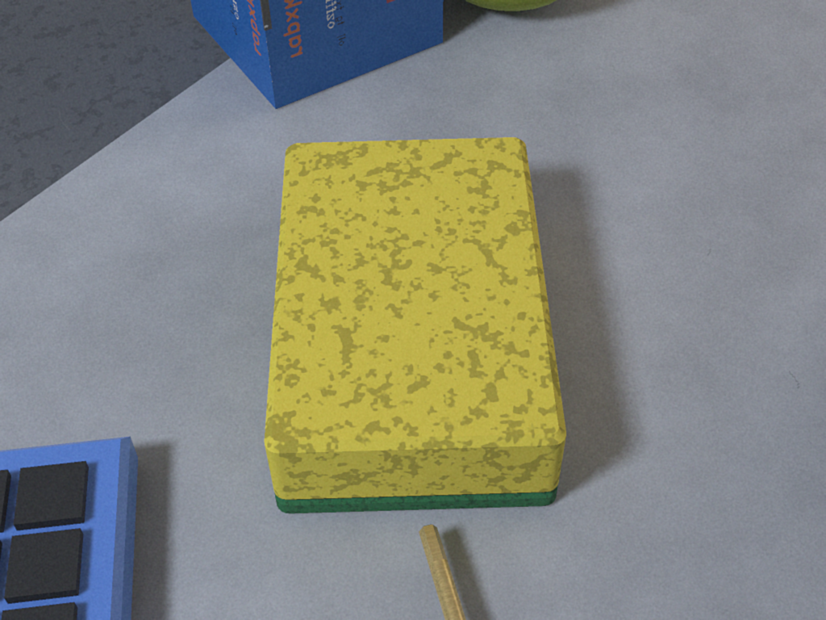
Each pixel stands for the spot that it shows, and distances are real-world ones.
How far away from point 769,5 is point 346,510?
27.1cm

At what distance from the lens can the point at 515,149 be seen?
32.9 cm

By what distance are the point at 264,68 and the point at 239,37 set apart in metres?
0.018

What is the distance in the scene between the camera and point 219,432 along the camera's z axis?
0.989ft

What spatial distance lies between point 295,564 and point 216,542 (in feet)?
0.070

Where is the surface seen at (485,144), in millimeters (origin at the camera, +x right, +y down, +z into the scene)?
(21, -49, 330)

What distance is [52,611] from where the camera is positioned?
25.0 centimetres

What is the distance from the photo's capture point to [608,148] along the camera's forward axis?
37.5cm

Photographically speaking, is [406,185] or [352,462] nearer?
[352,462]

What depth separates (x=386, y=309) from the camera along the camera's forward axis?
289 mm

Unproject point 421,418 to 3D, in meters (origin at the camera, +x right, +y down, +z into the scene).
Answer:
(0.002, 0.026, 0.266)

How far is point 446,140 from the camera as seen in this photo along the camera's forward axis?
0.332m

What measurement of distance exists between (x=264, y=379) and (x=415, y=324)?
0.053m

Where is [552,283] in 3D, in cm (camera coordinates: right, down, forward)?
(4.2, -0.8, 33.5)

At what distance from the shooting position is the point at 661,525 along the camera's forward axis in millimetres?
281

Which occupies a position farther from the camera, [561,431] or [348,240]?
[348,240]

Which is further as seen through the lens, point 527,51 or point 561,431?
point 527,51

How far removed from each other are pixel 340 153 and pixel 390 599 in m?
0.132

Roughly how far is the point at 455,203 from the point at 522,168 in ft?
0.080

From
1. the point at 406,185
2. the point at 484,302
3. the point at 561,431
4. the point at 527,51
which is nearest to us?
the point at 561,431

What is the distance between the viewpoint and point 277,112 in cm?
38.9

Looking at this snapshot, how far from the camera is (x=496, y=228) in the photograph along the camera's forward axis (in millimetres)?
307

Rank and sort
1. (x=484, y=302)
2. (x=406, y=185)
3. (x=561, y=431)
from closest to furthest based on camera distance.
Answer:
1. (x=561, y=431)
2. (x=484, y=302)
3. (x=406, y=185)
